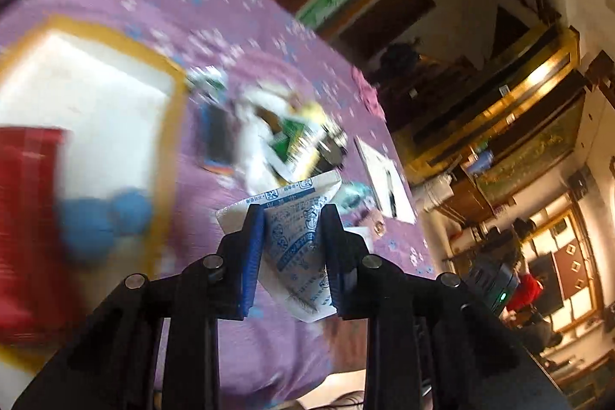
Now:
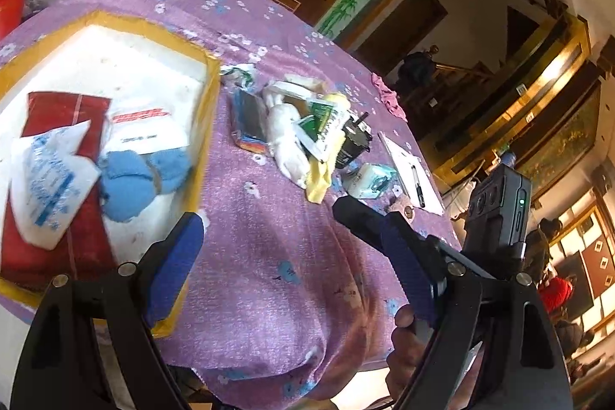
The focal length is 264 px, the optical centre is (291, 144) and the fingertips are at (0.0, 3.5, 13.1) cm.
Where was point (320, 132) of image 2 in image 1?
[291, 153]
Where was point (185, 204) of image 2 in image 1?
[147, 244]
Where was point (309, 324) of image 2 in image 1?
[274, 354]
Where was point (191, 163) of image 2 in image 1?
[153, 197]
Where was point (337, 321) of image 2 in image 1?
[300, 349]
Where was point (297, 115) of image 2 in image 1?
[267, 132]
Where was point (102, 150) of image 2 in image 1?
[61, 192]
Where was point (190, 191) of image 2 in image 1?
[152, 228]
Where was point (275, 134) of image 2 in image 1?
[243, 155]
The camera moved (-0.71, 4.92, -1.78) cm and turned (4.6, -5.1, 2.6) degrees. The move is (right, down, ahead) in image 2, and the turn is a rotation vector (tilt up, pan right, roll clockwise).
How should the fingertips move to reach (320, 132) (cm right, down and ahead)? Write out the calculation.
Match in image 1: (291, 153)
Lens distortion: small
With the camera's turn undone = (291, 153) rotated by (-4.6, 5.1, -2.6) degrees = (316, 174)
Parallax in y = 174 - 132 = 42 px
Pixels from centre = 174 - 144 = 30 px
Depth = (focal length * move down - pixels from centre * move ahead) / parallax = (264 * 4.92 - 30 * (-1.78)) / 42 = (1298.88 - (-53.4)) / 42 = 1352.28 / 42 = 32.2 cm
Right of the camera = (x - centre x) * depth / focal length = (320 - 291) * 32.2 / 264 = 3.5 cm
Down from the camera = (y - centre y) * depth / focal length = (132 - 144) * 32.2 / 264 = -1.5 cm
Offset = (right, down, depth) - fingertips = (3.5, -1.5, 32.2) - (0.0, 3.5, 13.1) = (3.5, -5.0, 19.1) cm
Is that point where the fingertips would close? no
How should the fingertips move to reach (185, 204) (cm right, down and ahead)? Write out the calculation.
Match in image 1: (147, 244)
Lens distortion: too large to triangulate
Estimated depth ~ 15.9 cm
Right of the camera ~ -6.9 cm
Down from the camera ~ 3.9 cm
Offset = (right, down, depth) - fingertips = (-6.9, 3.9, 15.9) - (0.0, 3.5, 13.1) = (-6.9, 0.4, 2.8) cm
Is that point where the fingertips would close? no
